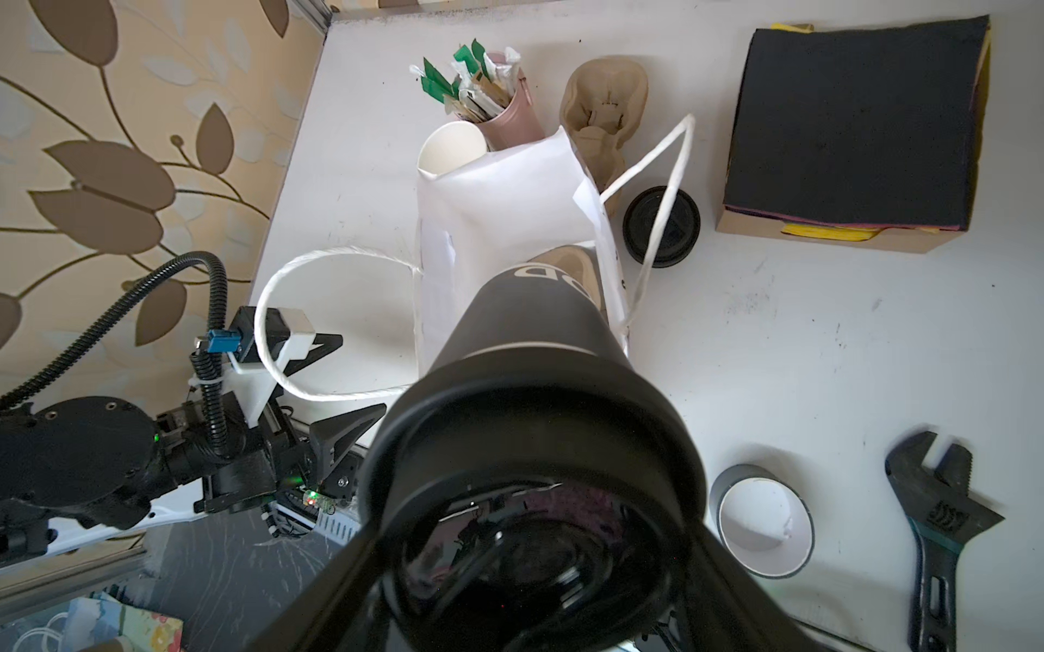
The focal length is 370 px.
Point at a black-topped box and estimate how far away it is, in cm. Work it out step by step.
Position in the image: (852, 124)
Edges: (843, 241), (866, 29)
Size in the image = √((866 - 843)² + (241 - 29)²) = 213 px
Actual size ≈ 20.7 cm
Distance from the camera = focal length × actual size / size in the image = 370 × 20.7 / 213 = 36.0 cm
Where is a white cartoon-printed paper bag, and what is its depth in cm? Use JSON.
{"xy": [497, 191], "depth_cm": 28.4}
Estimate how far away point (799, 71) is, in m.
0.394
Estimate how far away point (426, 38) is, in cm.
65.2
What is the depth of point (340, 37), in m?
0.723
